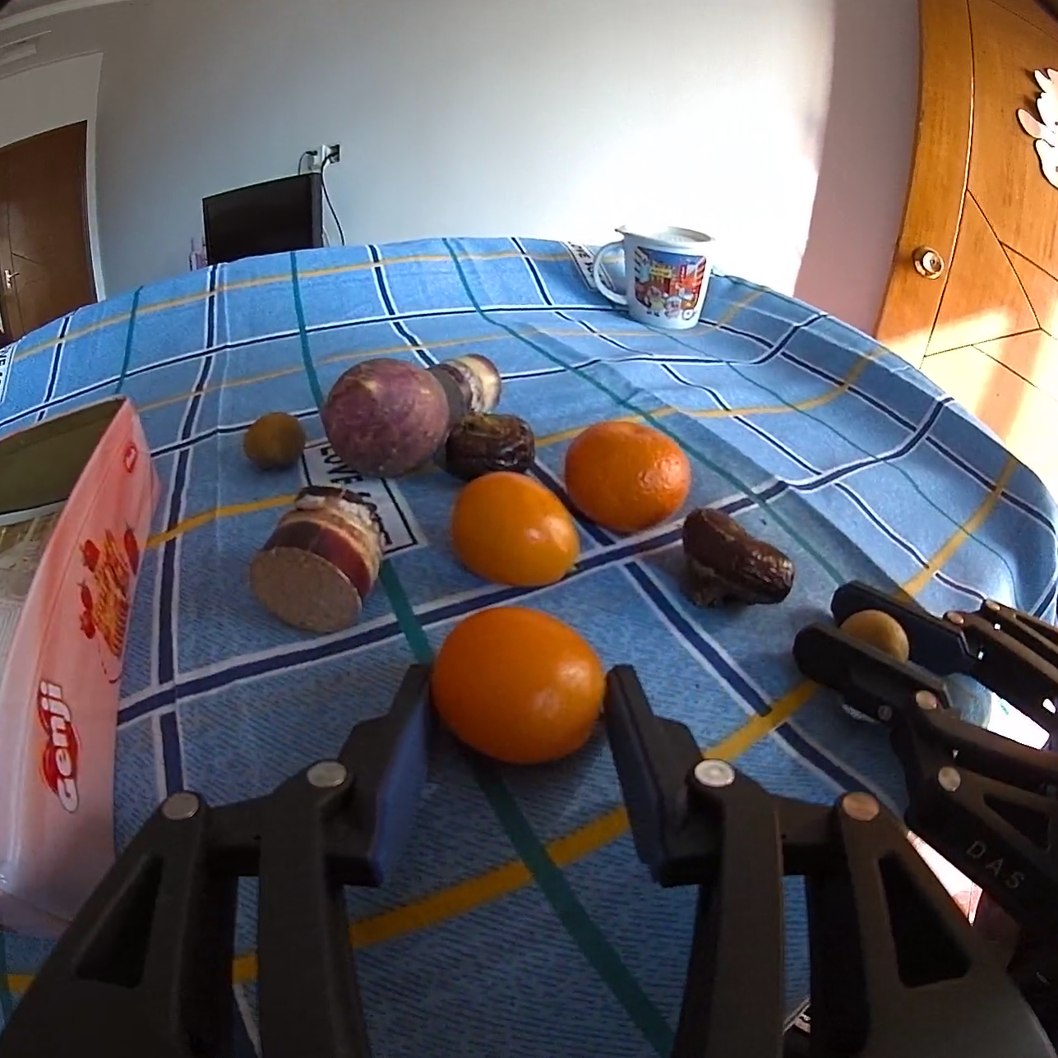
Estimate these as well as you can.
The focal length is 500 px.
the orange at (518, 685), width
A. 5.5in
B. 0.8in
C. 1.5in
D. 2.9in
C. 1.5in
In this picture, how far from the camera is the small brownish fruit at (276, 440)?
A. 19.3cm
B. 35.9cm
A. 19.3cm
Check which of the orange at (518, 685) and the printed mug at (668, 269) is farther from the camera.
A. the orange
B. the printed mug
B. the printed mug
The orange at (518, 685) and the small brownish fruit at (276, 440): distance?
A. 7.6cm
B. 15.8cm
B. 15.8cm
